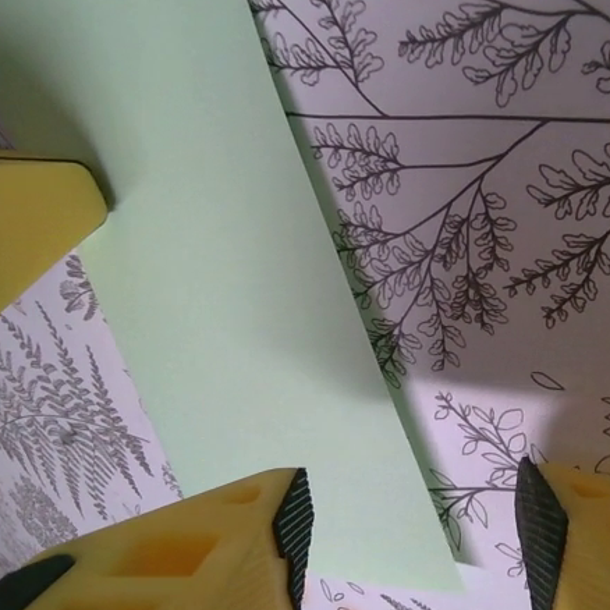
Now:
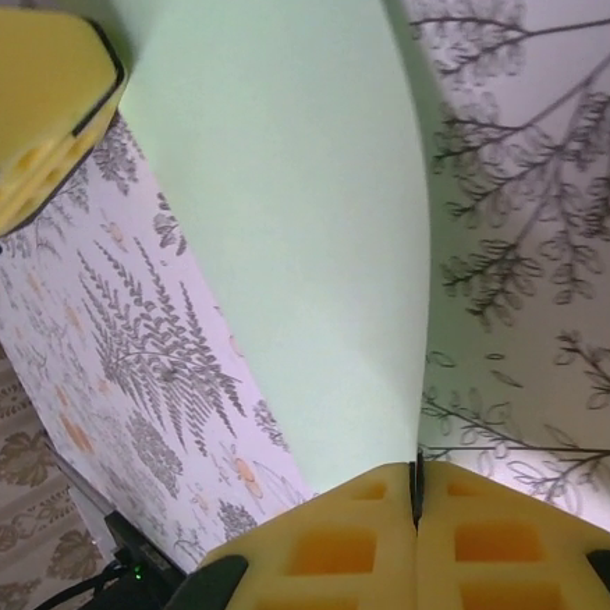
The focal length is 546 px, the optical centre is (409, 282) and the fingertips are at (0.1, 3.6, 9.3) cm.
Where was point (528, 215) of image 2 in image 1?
[409, 300]
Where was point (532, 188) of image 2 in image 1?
[411, 280]
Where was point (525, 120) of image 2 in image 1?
[403, 229]
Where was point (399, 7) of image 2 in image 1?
[302, 133]
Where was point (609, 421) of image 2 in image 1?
[478, 463]
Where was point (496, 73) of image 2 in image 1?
[380, 191]
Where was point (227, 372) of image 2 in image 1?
[134, 433]
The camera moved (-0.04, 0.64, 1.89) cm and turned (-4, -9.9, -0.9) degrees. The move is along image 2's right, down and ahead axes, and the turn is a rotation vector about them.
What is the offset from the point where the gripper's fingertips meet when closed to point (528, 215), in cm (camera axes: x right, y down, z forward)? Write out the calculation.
Match in image 1: (409, 300)
Lens distortion: small
With the camera's turn undone = (409, 300) rotated by (4, 9.9, 0.9) degrees = (504, 263)
Disparity in y = 263 - 215 = 48 px
Pixels from centre = 263 - 282 = -19 px
Depth = (focal length * move down - pixels from centre * move ahead) / disparity = (546 * 0.64 - (-19) * 1.89) / 48 = (349.44 - (-35.91)) / 48 = 385.35 / 48 = 8.0 cm
Right of the camera = (x - centre x) * depth / focal length = (528 - 409) * 8.0 / 546 = 1.7 cm
Down from the camera = (y - centre y) * depth / focal length = (215 - 282) * 8.0 / 546 = -1.0 cm
From the fingertips = (right, down, depth) - fingertips = (1.7, -1.0, 8.0) - (0.1, 3.6, 9.3) = (1.6, -4.6, -1.3) cm
Between the fingers? no
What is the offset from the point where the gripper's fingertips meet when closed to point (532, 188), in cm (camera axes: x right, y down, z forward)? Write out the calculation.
Match in image 1: (411, 280)
Lens distortion: small
With the camera's turn undone = (411, 280) rotated by (4, 9.9, 0.9) degrees = (507, 242)
Disparity in y = 242 - 188 = 54 px
Pixels from centre = 242 - 282 = -40 px
Depth = (focal length * move down - pixels from centre * move ahead) / disparity = (546 * 0.64 - (-40) * 1.89) / 54 = (349.44 - (-75.6)) / 54 = 425.04 / 54 = 7.9 cm
Right of the camera = (x - centre x) * depth / focal length = (532 - 409) * 7.9 / 546 = 1.8 cm
Down from the camera = (y - centre y) * depth / focal length = (188 - 282) * 7.9 / 546 = -1.4 cm
From the fingertips = (right, down, depth) - fingertips = (1.8, -1.4, 7.9) - (0.1, 3.6, 9.3) = (1.7, -5.0, -1.4) cm
Between the fingers? no
